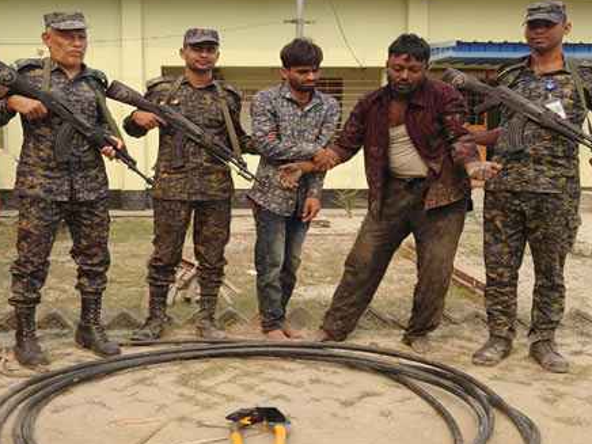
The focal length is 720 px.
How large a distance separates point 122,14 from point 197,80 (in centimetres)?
980

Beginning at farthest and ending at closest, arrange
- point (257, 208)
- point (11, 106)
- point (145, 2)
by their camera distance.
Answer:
point (145, 2), point (257, 208), point (11, 106)

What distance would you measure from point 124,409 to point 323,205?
11.8 m

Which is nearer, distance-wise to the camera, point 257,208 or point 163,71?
point 257,208

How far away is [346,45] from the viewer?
1454 cm

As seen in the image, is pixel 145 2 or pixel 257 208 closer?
pixel 257 208

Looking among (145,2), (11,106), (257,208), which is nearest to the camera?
(11,106)

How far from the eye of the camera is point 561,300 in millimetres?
4464

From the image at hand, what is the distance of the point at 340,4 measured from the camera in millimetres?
14452

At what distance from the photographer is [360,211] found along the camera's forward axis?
14.6 metres

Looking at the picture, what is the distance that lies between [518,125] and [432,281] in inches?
41.0

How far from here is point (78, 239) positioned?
13.7 feet

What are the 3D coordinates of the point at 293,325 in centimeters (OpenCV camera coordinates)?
(-2, 73, 512)

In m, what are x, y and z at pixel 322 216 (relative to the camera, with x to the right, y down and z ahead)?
(0.47, -0.10, 13.33)

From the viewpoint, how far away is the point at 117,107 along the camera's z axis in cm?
1312

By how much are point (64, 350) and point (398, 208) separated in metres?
2.26

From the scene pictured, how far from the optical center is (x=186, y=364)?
13.7 feet

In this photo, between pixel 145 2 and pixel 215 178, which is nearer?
pixel 215 178

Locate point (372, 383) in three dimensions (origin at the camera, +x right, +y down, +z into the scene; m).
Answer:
(0.42, 0.89, 3.99)

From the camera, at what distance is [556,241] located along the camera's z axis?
432cm

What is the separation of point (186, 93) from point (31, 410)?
2.20 m

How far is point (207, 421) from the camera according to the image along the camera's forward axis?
131 inches

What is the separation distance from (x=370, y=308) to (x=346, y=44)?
10206 millimetres
